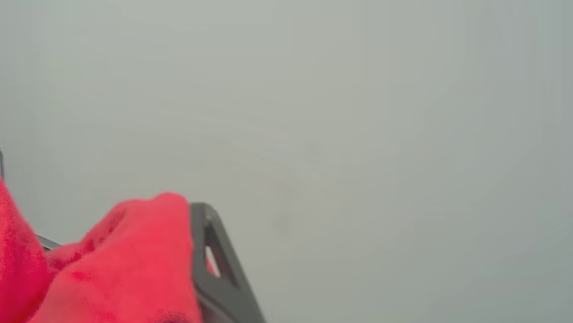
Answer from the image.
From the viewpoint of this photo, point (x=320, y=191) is 591 mm away.
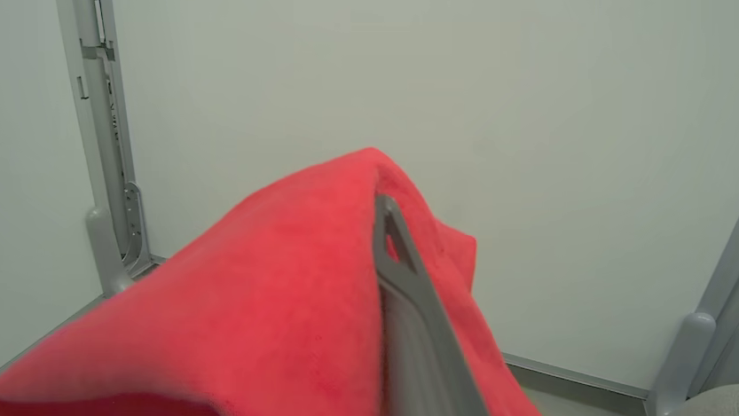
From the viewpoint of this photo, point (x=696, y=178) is 513 mm away.
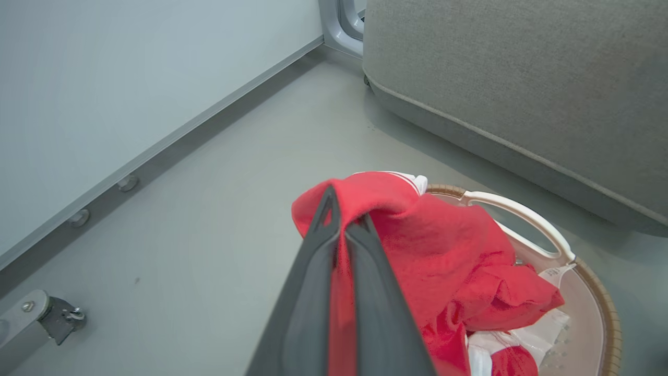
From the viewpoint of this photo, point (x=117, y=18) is 311 mm away.
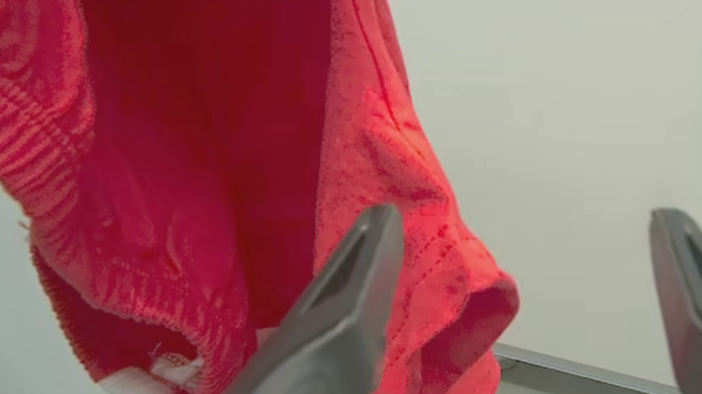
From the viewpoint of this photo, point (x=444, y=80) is 647 mm away.
